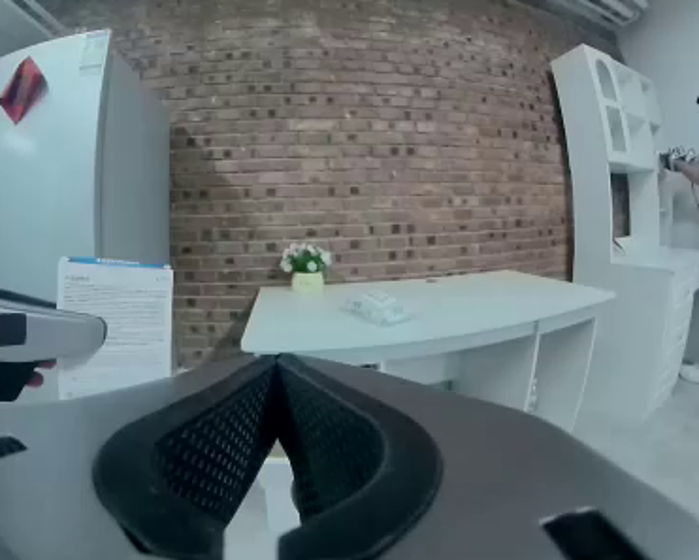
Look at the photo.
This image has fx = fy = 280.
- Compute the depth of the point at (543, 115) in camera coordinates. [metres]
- 1.368 m
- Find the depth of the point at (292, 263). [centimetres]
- 105.0 cm
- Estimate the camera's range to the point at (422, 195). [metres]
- 1.256 m
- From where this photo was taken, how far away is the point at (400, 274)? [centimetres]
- 130.1 cm
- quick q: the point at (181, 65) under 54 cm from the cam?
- no
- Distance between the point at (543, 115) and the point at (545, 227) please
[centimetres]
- 63.2 cm
